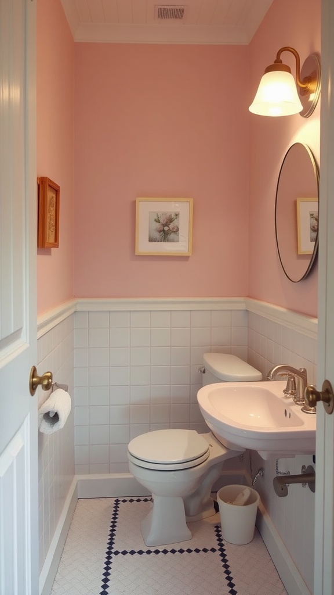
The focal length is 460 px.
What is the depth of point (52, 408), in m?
1.700
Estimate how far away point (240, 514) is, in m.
2.207
